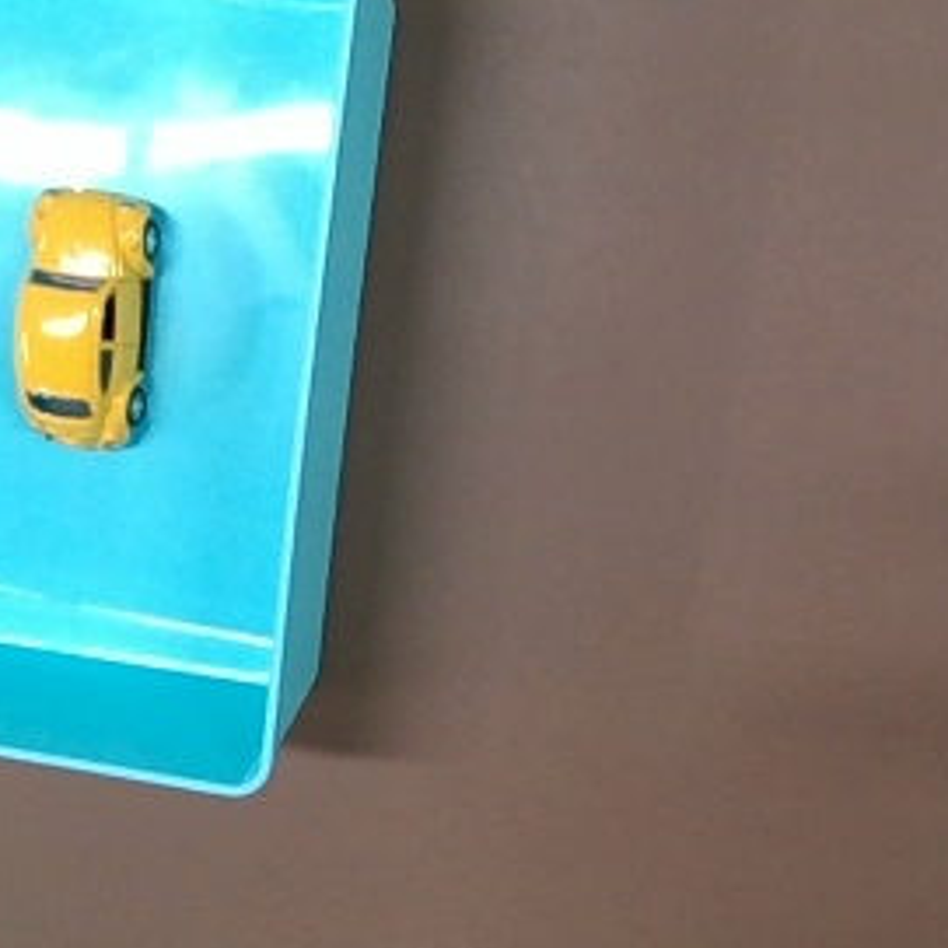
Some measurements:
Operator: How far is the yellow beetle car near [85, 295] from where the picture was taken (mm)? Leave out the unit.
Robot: 534
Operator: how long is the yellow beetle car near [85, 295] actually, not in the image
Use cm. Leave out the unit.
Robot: 10
